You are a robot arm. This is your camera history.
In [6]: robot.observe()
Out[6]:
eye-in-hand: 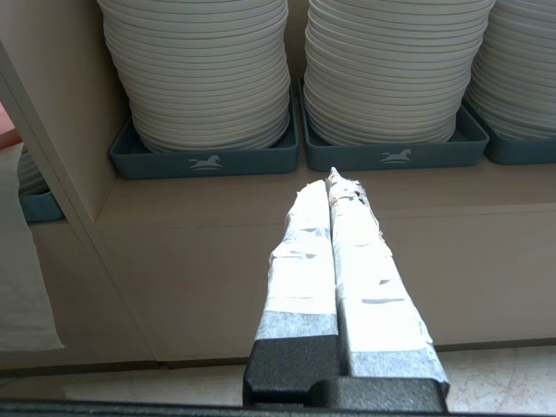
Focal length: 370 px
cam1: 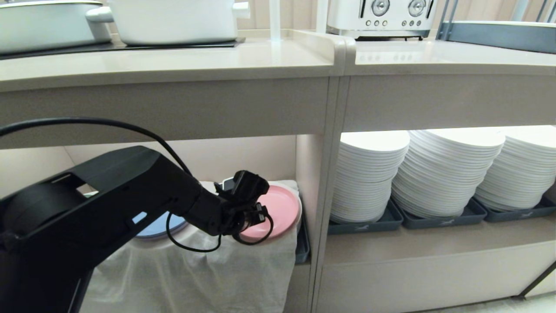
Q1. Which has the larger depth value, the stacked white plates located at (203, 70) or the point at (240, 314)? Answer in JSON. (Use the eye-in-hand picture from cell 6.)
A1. {"result": "point at (240, 314)"}

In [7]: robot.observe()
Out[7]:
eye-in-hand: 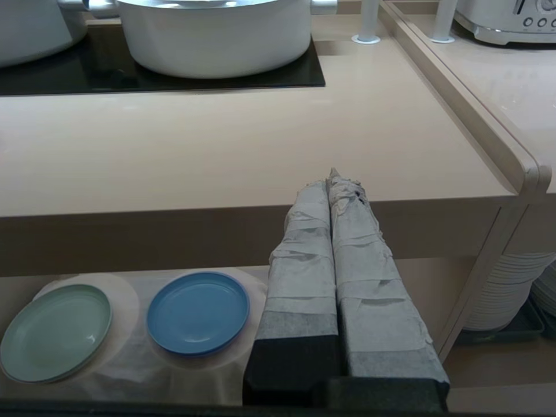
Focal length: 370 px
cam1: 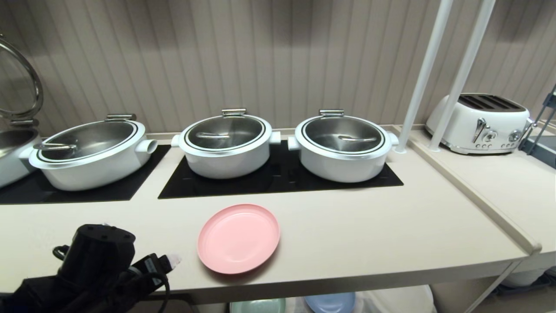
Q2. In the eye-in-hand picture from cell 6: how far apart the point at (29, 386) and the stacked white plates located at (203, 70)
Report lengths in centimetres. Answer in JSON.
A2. {"result_cm": 67.9}

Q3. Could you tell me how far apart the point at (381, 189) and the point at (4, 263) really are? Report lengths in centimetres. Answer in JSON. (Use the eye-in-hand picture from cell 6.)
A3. {"result_cm": 49.0}

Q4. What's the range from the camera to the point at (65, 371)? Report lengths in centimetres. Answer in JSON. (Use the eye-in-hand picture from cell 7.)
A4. {"result_cm": 65.7}

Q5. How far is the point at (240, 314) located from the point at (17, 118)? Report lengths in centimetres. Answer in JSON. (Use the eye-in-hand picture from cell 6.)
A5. {"result_cm": 38.5}

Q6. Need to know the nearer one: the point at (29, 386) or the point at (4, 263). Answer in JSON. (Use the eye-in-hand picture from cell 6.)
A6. {"result": "point at (4, 263)"}

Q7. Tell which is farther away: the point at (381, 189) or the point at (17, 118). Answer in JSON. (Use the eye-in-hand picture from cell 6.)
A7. {"result": "point at (381, 189)"}

